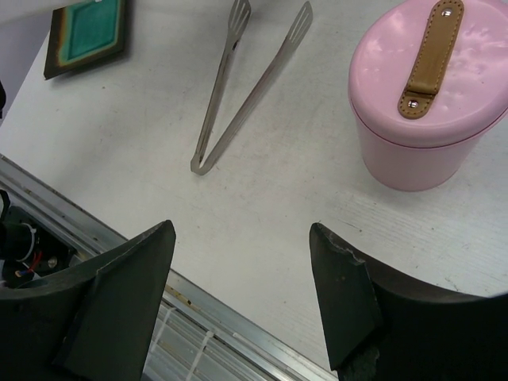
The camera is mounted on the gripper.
Operator: The lid sits on which side of the fingers, left or right?
Robot: right
Operator: Hey, is the brown strap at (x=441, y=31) within 9 cm of your fingertips right now?
Robot: no
Operator: Along the direction of approach, how far does the lid lie ahead of the tips (centimeters)?
Robot: roughly 8.1 cm
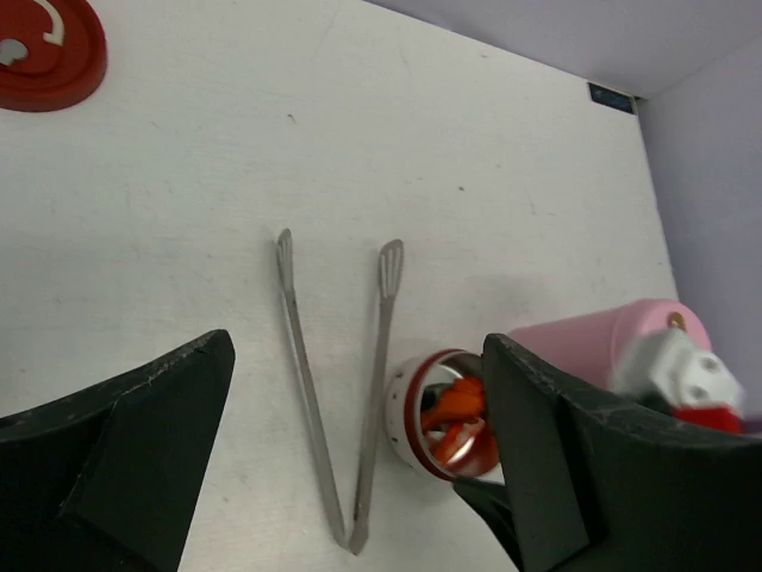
Operator: The lid sits on which side of the fingers, left or right?
Robot: left
Operator: Along the direction of approach, how far does the lid lie ahead of the tips (centimeters)?
Robot: roughly 29.2 cm
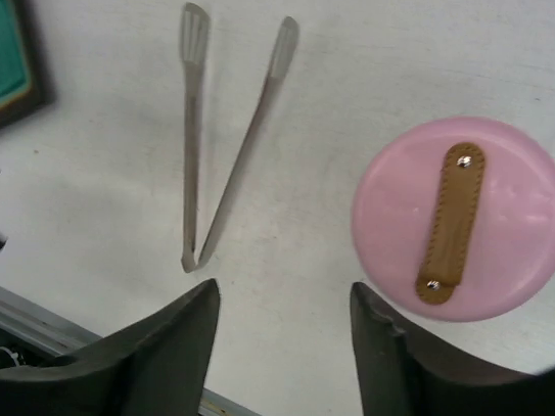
Operator: The brown strap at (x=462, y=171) sits on which side of the fingers, left or right?
Robot: right
Operator: Along the direction of approach, how far does the pink lid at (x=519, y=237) lie ahead of the tips (centimeters)?
Robot: roughly 3.9 cm
